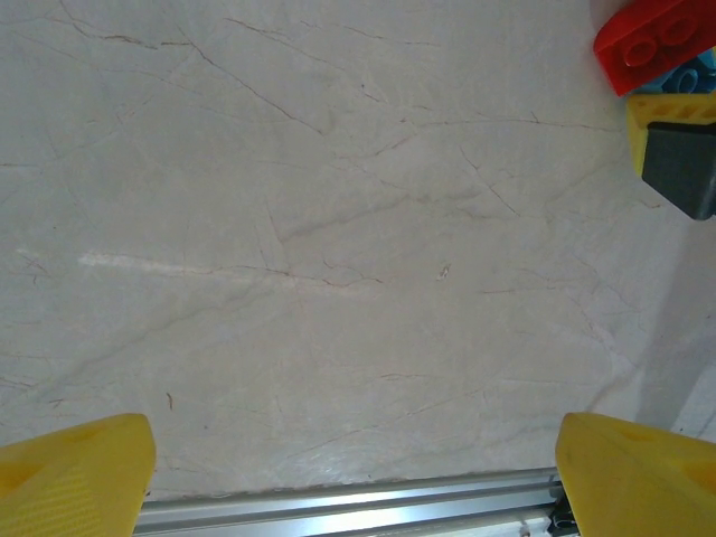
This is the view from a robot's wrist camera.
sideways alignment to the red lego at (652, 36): Right: 14.0 cm
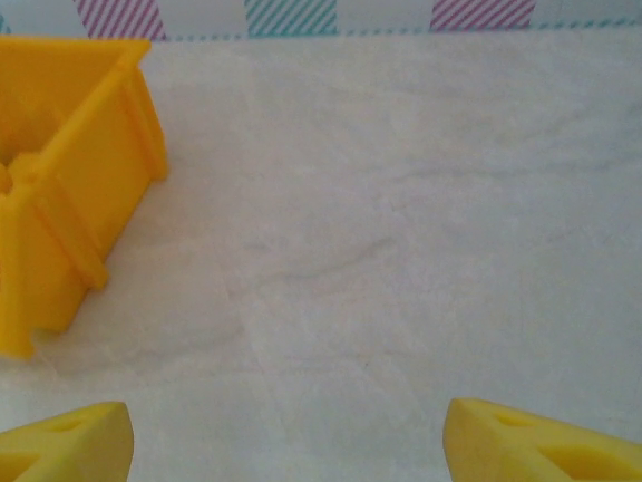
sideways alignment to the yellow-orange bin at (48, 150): Left: 10.4 cm
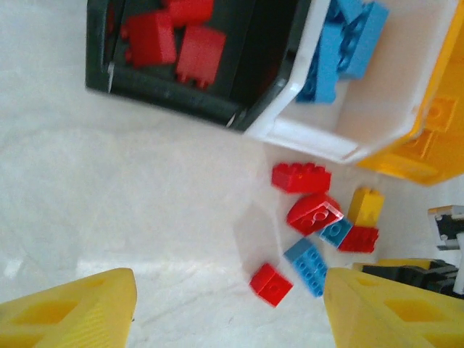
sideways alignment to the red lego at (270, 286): Right: 4.3 cm
